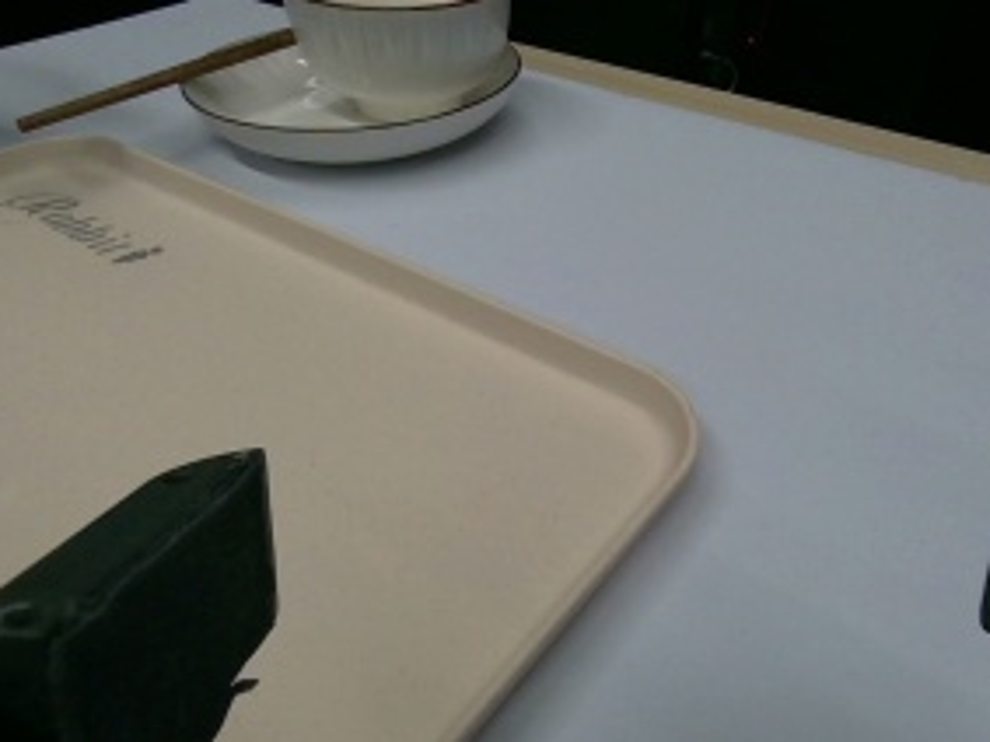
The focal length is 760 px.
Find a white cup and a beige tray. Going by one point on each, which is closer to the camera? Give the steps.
White cup: at (400, 54), depth ≈ 36.1 cm
Beige tray: at (92, 323), depth ≈ 28.3 cm
Depths: 28.3 < 36.1
Answer: beige tray
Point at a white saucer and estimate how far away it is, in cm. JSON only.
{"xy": [302, 131], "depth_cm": 34.8}
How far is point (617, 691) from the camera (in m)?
0.182
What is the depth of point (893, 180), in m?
0.371
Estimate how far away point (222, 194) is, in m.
0.338
